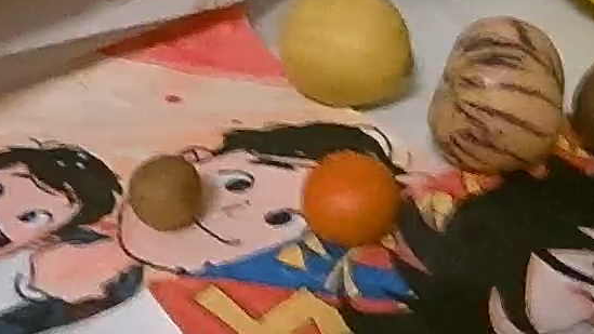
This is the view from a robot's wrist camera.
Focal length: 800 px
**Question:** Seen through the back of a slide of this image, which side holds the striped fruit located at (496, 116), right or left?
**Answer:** Left

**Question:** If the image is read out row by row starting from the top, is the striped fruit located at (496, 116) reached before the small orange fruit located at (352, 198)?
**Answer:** Yes

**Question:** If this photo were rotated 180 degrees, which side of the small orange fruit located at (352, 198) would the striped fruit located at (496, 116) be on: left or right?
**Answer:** Left

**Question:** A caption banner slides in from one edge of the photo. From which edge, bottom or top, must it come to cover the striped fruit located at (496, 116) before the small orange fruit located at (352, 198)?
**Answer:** Top

